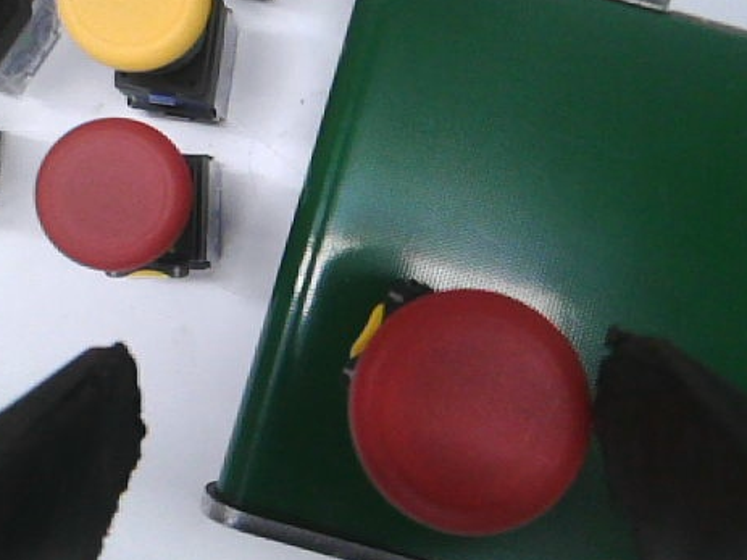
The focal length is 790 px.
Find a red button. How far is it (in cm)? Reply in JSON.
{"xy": [470, 401], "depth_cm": 11.7}
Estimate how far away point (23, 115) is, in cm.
27.1
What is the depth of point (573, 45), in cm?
20.5
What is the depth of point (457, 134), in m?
0.203
